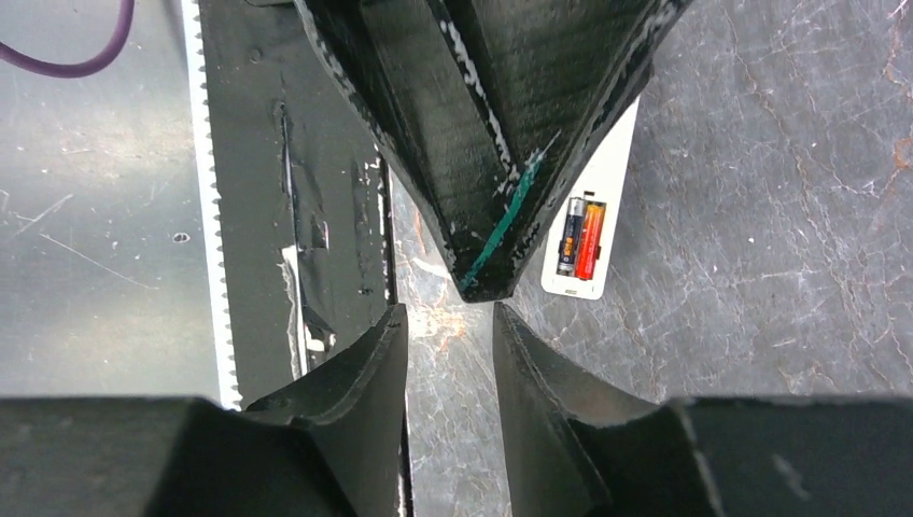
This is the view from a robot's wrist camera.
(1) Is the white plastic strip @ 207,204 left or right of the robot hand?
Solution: Left.
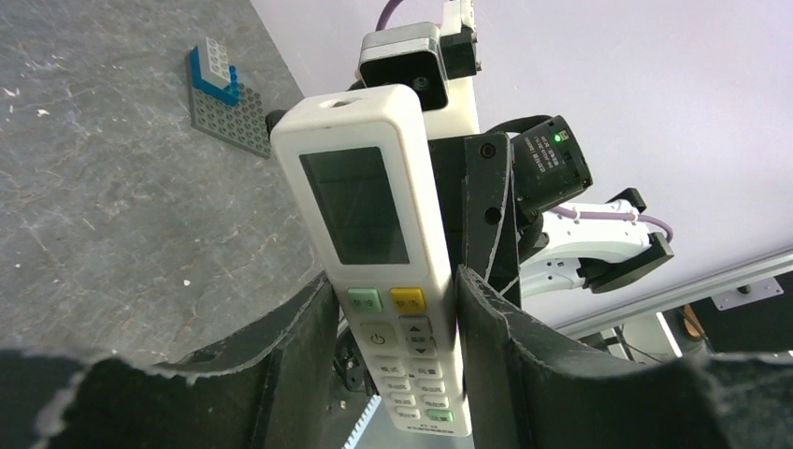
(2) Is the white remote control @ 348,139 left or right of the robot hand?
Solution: Left.
